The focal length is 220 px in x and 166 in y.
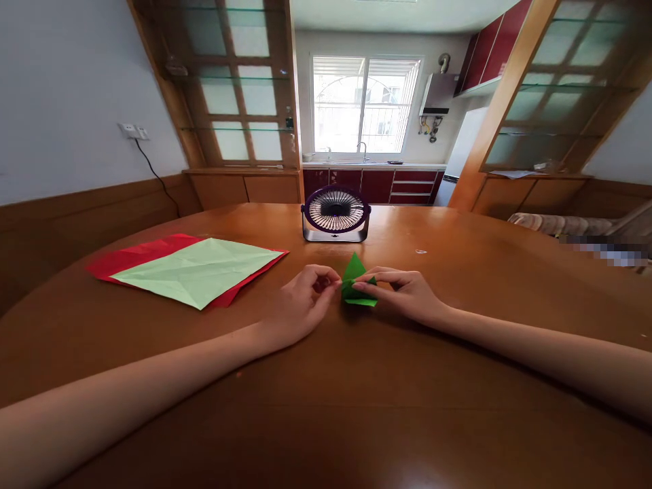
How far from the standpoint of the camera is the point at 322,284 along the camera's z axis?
0.287 metres

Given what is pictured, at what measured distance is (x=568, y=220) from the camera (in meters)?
1.400

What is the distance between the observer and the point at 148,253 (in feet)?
1.540

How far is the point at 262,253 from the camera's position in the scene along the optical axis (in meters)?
0.476

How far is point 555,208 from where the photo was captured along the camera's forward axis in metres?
1.781

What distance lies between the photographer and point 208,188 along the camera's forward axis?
1701mm

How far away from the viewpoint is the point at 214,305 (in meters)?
0.327

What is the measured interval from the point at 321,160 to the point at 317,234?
3076mm

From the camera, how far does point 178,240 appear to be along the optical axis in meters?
0.531

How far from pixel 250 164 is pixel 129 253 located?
1754 mm

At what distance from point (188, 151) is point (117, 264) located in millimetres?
1738

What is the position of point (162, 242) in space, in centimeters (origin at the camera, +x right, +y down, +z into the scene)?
(-37.7, -0.5, 51.4)

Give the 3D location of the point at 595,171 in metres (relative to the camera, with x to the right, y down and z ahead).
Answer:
(2.204, -0.795, 1.703)

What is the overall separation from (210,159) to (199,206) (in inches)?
22.06

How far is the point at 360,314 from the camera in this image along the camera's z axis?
307 millimetres

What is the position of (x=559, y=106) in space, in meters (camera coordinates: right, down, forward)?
(1.670, -1.310, 1.506)
